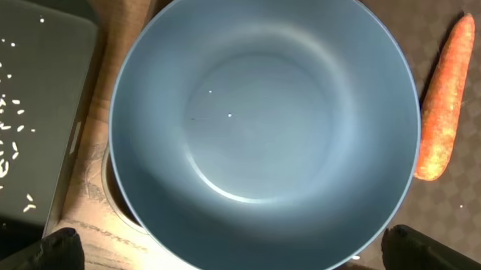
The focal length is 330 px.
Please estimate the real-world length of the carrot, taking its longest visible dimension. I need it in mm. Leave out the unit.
128
